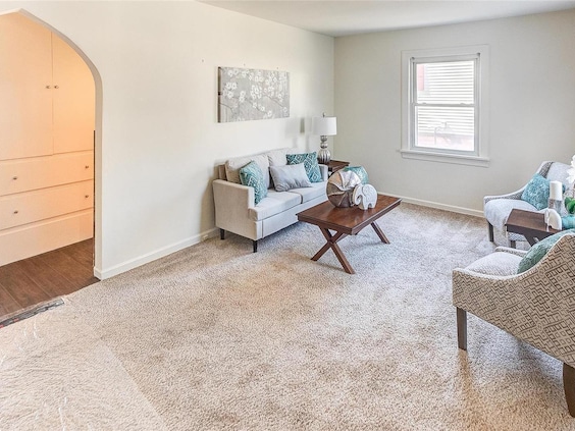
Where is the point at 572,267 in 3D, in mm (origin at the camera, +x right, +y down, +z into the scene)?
(1248, 227, 1756)

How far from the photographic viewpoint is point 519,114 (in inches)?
186

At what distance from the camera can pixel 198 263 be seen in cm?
377

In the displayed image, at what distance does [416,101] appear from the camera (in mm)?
5527

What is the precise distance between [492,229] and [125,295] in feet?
11.9

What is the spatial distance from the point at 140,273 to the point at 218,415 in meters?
1.95

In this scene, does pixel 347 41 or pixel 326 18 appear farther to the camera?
pixel 347 41

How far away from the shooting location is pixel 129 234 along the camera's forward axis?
362 cm

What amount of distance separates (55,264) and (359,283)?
9.38ft

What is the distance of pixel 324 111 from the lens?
6137 millimetres

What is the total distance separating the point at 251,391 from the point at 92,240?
3.17 metres

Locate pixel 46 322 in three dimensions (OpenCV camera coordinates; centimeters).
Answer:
(-166, 74, 276)

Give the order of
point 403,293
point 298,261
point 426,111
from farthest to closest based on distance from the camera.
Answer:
point 426,111 → point 298,261 → point 403,293

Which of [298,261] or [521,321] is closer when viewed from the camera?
[521,321]

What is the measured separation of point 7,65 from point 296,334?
3.42 metres

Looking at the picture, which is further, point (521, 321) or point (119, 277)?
point (119, 277)

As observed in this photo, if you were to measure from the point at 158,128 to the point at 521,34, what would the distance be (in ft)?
13.6

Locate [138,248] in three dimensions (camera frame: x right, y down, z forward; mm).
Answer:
(-1381, 301, 3705)

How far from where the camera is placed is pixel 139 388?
6.90 ft

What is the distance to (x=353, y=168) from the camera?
17.1 ft

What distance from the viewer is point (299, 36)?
5.39 meters

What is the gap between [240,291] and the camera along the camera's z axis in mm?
3201

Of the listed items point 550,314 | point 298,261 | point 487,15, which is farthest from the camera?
point 487,15
